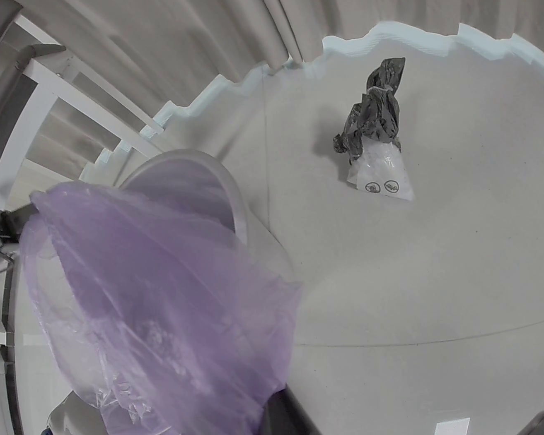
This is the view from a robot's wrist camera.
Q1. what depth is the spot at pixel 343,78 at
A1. 48.6 cm.

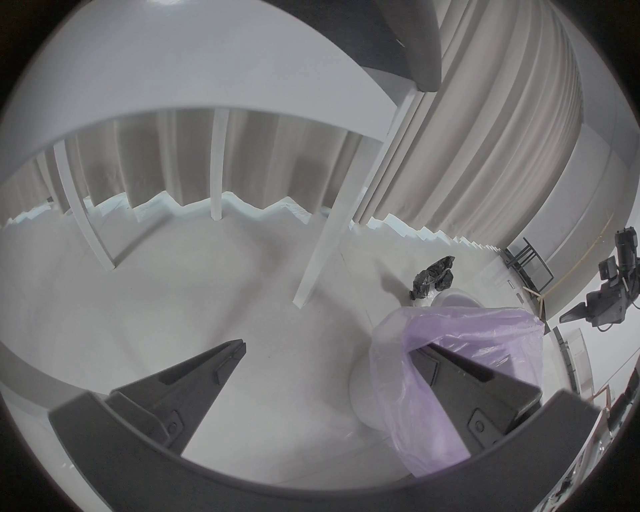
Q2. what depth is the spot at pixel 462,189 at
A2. 72.0 cm.

